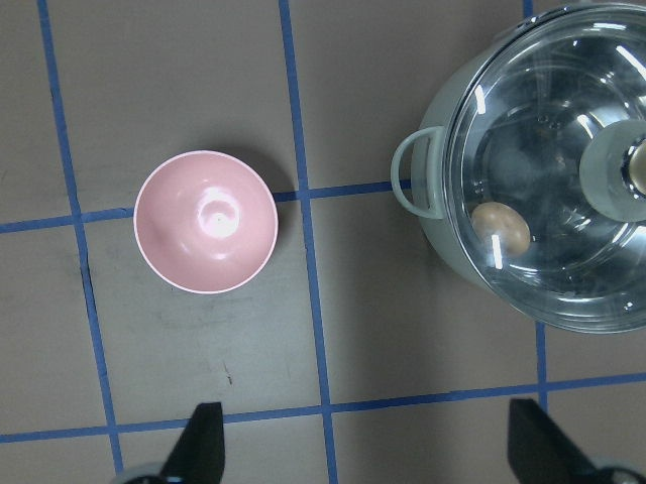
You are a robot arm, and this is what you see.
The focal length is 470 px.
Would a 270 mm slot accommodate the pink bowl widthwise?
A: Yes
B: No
A

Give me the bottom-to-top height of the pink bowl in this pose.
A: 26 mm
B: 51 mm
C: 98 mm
B

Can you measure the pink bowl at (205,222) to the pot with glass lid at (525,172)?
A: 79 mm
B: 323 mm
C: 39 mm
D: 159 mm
B

